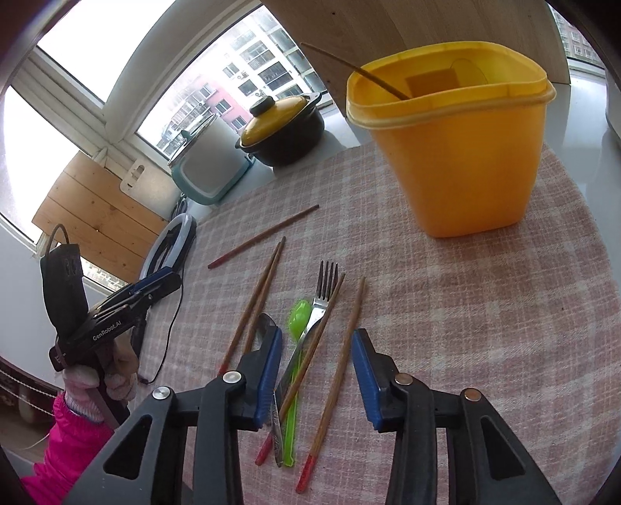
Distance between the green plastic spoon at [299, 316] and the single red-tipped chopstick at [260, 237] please The estimated distance from the single red-tipped chopstick at [260, 237] to the green plastic spoon at [299, 316] is 14.6 cm.
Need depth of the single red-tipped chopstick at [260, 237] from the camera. The single red-tipped chopstick at [260, 237] is at a depth of 32.7 cm.
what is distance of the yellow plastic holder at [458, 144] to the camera The distance between the lens and the yellow plastic holder at [458, 144] is 9.6 cm.
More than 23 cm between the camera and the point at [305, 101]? yep
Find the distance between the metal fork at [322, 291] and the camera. The depth of the metal fork at [322, 291] is 23.6 cm.
